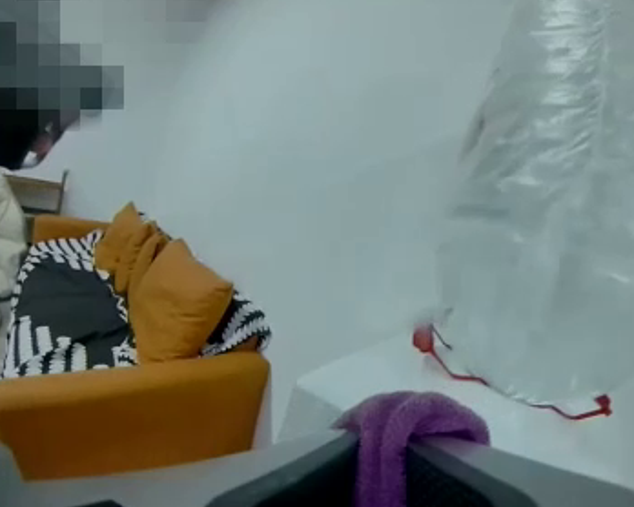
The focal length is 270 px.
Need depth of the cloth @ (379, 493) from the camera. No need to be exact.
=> 0.08 metres.
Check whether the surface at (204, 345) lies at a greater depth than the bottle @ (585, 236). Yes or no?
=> Yes.
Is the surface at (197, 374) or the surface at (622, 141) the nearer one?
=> The surface at (622, 141).
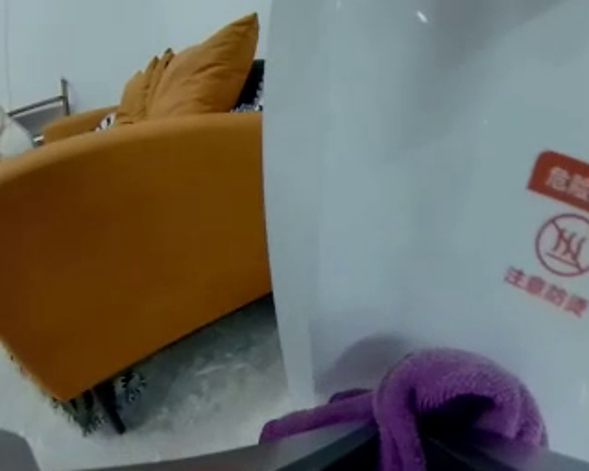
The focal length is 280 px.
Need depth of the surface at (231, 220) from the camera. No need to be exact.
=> 0.58 metres.
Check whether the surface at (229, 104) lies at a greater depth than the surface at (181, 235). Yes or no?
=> Yes.
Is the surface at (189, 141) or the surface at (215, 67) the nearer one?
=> The surface at (189, 141).
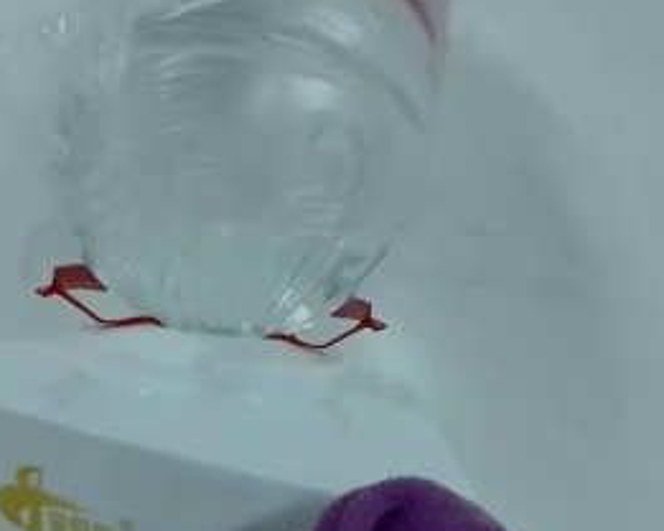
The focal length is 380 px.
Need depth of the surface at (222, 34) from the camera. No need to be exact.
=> 0.15 metres.
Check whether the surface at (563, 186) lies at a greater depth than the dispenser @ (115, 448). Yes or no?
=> Yes.
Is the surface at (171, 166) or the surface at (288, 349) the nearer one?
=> The surface at (171, 166).
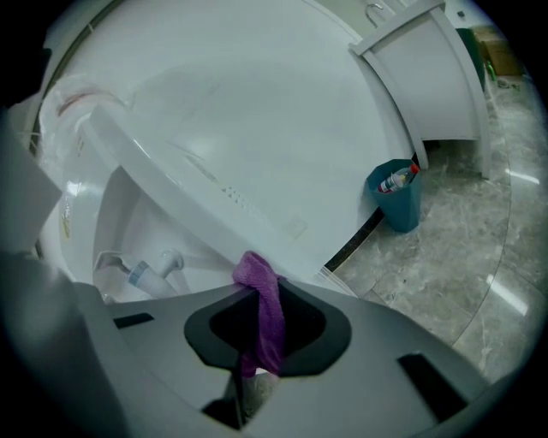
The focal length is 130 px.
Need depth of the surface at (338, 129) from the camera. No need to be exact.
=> 0.43 metres.
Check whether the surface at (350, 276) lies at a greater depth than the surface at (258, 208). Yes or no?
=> Yes.
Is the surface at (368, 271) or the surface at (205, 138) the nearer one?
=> The surface at (205, 138).
